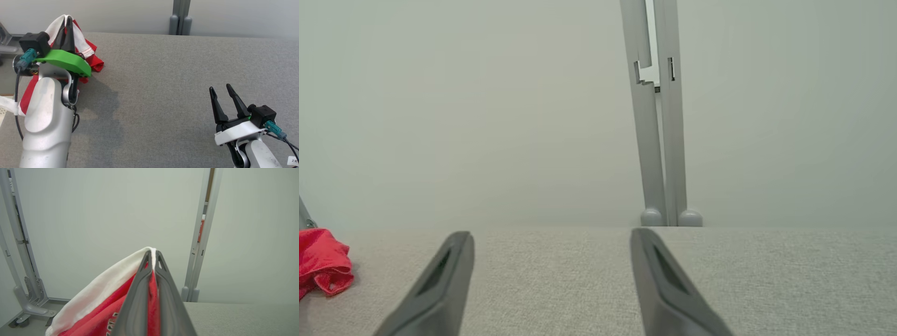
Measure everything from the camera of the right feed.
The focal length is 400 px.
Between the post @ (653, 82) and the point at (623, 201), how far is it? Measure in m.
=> Around 0.22 m
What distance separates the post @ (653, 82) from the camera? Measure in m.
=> Around 0.67 m
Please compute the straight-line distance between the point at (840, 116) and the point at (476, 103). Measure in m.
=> Around 0.59 m
